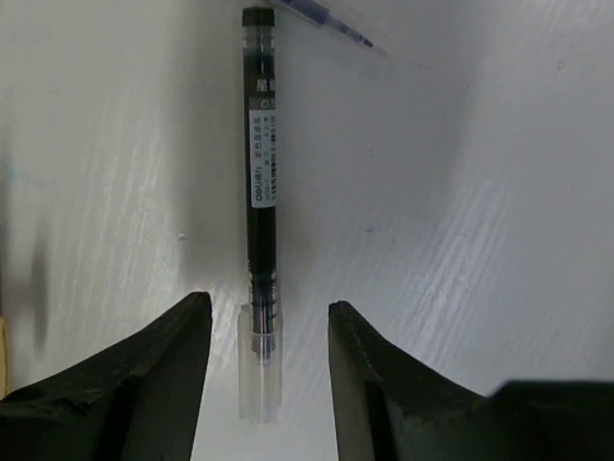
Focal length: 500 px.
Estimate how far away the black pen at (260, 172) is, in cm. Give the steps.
Physical span ≈ 14.5 cm
Edges: (260, 8), (260, 420)
Span in pixels = 420 − 8 = 412 px
Depth = focal length × physical span ÷ span in pixels = 500 × 14.5 ÷ 412 = 17.6 cm
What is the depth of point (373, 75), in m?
0.153
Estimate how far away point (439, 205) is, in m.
0.166
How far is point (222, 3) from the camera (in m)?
0.146
